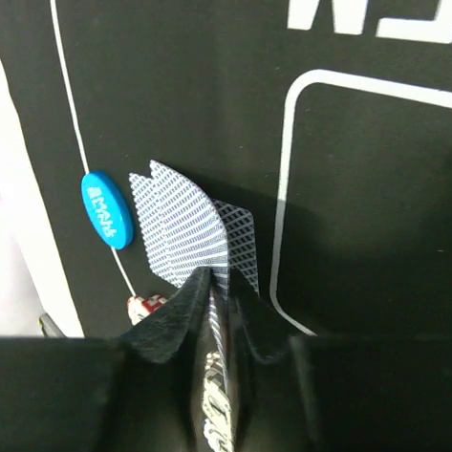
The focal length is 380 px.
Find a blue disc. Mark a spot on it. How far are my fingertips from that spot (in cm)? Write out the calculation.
Where the fingertips would meet: pixel (217, 275), depth ≈ 14.9 cm
Blue disc: pixel (109, 217), depth ≈ 22.5 cm
Ahead = object depth − fingertip depth = 22.5 − 14.9 = 7.6 cm
Right of the fingertips ≈ -6.7 cm
Down from the fingertips ≈ -2.5 cm
Distance = √(ahead² + right² + down²) = √(7.6² + (-6.7)² + (-2.5)²) = 10.4 cm
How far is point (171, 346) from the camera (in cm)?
7.3
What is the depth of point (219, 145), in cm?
13.7
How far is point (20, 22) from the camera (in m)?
0.220
